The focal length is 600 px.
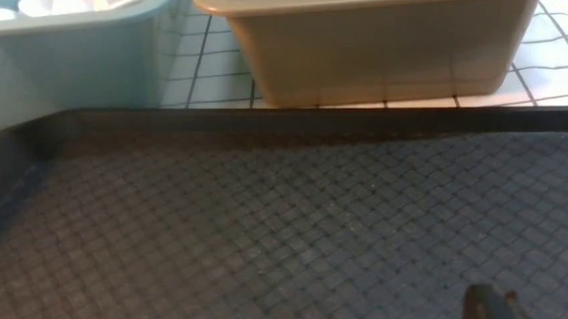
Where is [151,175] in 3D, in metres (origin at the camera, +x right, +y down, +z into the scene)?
(-0.079, 0.010, 0.370)

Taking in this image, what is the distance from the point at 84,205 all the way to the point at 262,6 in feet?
0.506

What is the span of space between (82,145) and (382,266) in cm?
22.3

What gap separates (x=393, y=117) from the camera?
369 millimetres

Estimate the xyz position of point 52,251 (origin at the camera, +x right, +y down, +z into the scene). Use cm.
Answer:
(-12.4, 5.0, 33.1)

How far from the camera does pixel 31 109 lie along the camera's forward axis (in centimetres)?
42.6

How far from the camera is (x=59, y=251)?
330mm

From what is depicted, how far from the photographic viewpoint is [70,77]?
40.0 centimetres

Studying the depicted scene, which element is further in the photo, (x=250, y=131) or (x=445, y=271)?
(x=250, y=131)

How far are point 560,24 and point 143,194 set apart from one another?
333mm

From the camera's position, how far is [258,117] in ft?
1.276

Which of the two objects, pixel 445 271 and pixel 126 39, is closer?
pixel 445 271

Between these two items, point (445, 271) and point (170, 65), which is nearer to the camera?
point (445, 271)

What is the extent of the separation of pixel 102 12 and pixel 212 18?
7.03 inches

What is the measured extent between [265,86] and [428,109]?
0.358 feet

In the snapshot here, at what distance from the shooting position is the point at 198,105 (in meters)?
0.430

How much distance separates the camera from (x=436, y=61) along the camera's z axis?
37.6 cm

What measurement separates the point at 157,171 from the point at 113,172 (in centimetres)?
2.8

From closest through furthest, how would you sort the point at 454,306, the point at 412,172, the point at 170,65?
the point at 454,306, the point at 412,172, the point at 170,65

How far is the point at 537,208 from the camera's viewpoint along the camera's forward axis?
0.299 meters

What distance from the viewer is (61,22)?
35.8 cm

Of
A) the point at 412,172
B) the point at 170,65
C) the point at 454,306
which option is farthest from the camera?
the point at 170,65

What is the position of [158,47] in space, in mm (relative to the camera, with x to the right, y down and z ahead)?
(-83, -74, 407)
